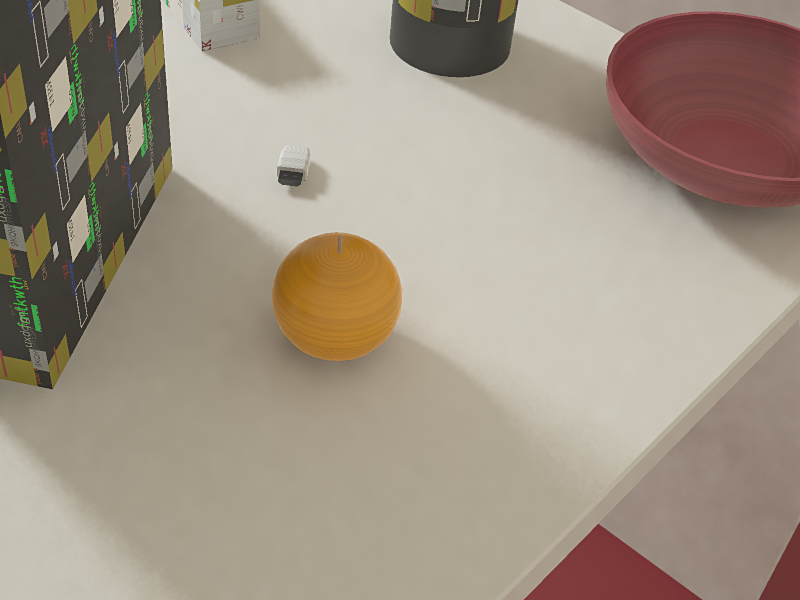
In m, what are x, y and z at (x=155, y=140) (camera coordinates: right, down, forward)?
(-0.143, -0.093, 0.711)

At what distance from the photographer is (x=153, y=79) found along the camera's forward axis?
2.252 ft

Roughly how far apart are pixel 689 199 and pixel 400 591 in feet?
1.138

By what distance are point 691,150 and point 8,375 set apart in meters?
0.454

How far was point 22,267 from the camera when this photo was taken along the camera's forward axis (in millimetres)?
563

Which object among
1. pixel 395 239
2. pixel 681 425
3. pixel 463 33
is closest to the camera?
pixel 681 425

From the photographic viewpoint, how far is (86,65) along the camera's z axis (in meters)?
0.584

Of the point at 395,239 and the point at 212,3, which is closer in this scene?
the point at 395,239

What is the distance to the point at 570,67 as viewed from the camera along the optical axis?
34.28 inches

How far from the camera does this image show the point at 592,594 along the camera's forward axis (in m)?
1.412

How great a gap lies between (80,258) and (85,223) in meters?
0.018

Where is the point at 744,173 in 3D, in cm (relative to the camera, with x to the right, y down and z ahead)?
(20.0, -7.4, 70.7)

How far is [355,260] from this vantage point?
618 mm

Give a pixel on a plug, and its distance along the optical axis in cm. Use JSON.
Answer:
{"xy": [293, 165], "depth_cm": 75.1}

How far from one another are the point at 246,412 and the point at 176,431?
0.037 m

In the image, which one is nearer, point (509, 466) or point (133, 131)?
point (509, 466)

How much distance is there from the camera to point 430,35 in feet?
2.728

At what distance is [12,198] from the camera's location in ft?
1.752
